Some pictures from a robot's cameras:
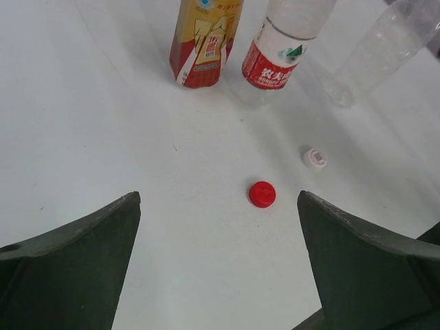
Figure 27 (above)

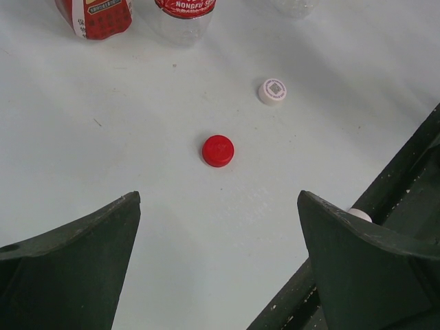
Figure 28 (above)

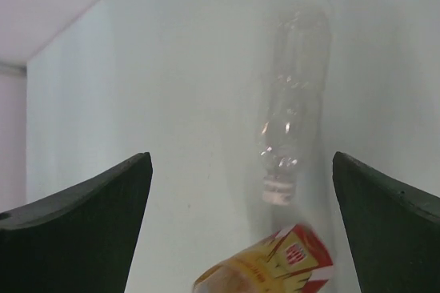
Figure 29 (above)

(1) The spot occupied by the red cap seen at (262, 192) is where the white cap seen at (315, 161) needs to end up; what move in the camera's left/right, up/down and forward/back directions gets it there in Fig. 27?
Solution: Left: 3.1 in; down: 1.5 in; back: 1.7 in.
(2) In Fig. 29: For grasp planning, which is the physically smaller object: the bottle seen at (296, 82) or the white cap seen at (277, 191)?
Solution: The white cap.
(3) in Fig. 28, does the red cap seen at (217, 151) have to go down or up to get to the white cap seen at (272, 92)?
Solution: Up.
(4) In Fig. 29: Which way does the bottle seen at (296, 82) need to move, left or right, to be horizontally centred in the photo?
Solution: Left.
